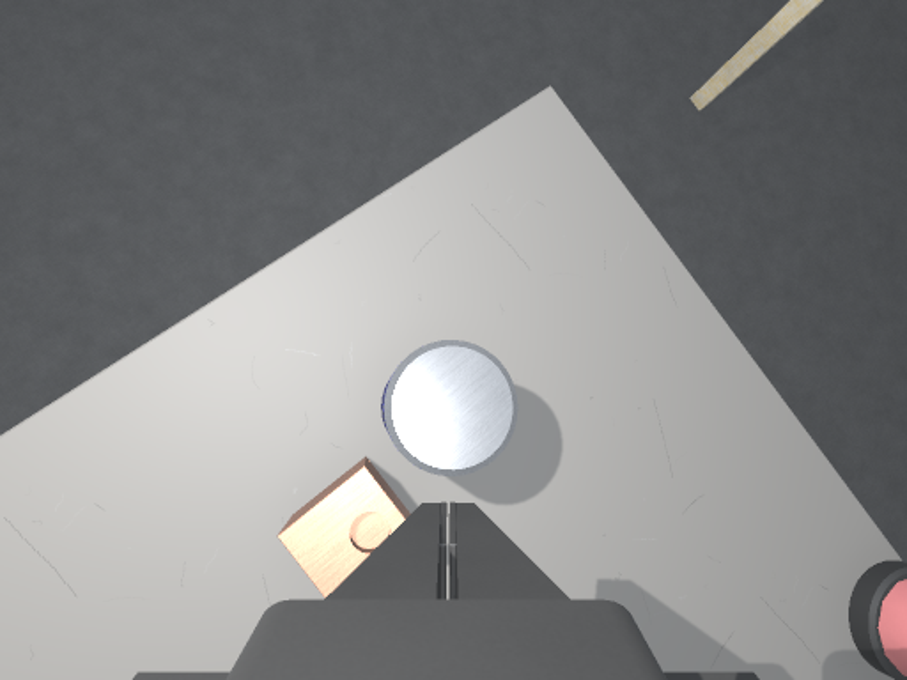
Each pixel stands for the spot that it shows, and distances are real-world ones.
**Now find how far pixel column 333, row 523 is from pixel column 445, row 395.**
about 10.8 cm

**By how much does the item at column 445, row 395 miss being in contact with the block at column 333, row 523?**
about 2.2 cm

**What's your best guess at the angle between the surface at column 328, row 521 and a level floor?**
about 0°

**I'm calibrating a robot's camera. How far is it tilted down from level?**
about 79°

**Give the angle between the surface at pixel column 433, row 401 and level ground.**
about 0°

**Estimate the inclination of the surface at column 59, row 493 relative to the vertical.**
about 90°

